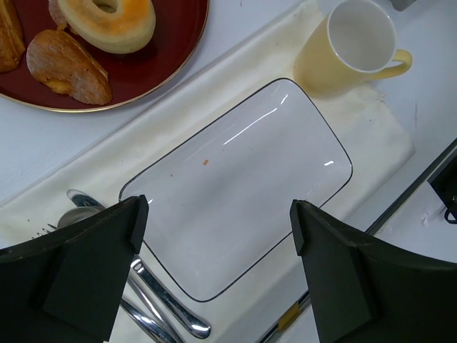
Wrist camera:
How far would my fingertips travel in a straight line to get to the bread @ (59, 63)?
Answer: About 10.2 inches.
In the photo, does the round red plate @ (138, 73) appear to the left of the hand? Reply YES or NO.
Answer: YES.
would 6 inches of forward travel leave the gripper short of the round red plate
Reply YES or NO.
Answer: YES.
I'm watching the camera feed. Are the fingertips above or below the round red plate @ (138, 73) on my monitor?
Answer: Below.
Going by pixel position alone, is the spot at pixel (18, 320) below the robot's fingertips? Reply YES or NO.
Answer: YES.
